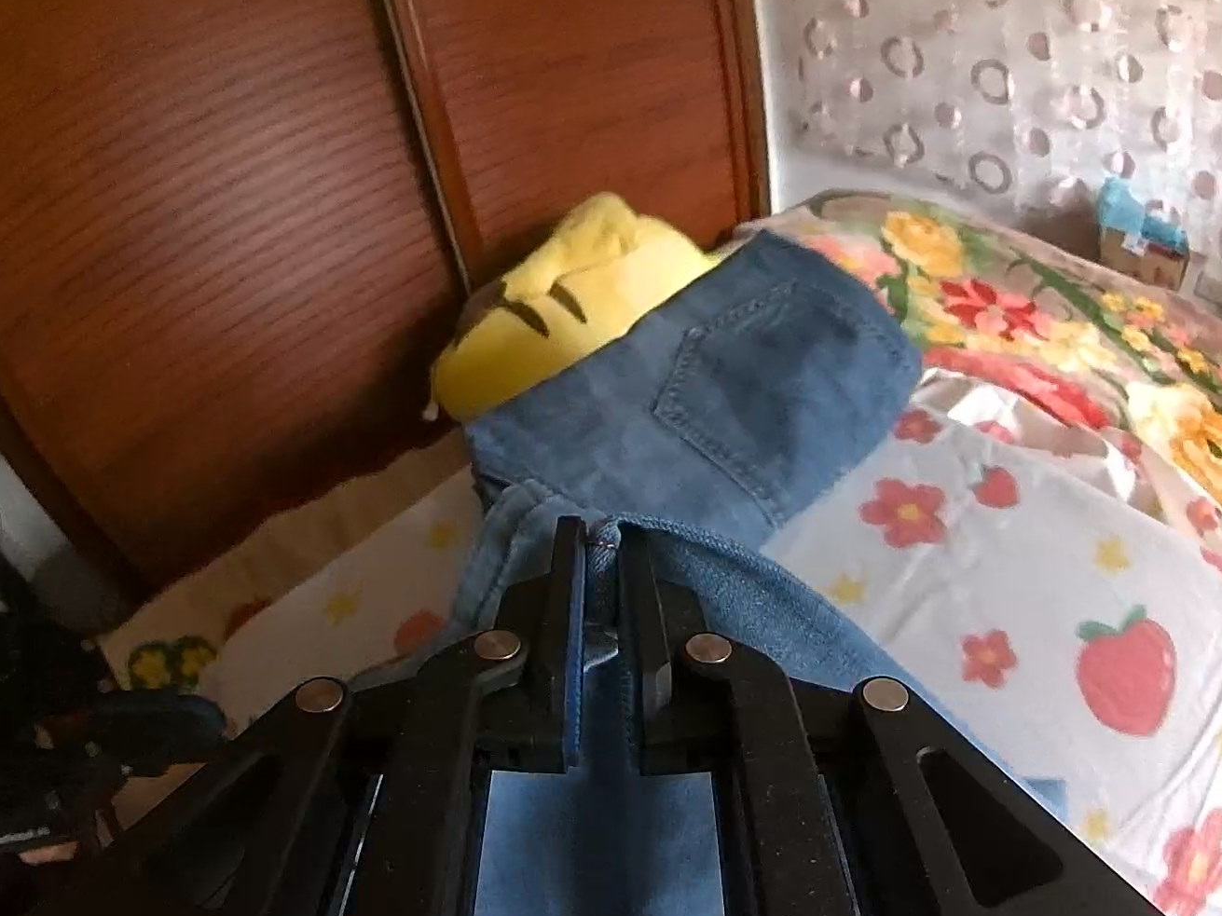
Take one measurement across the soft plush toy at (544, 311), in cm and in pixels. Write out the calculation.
Actual size ~ 37.6 cm
Opposite edges: (429, 398), (665, 221)
Size in pixels = sqrt((665 - 429)**2 + (398 - 221)**2) = 295 px
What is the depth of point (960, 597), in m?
0.245
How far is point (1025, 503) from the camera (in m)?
0.274
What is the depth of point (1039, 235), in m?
1.430
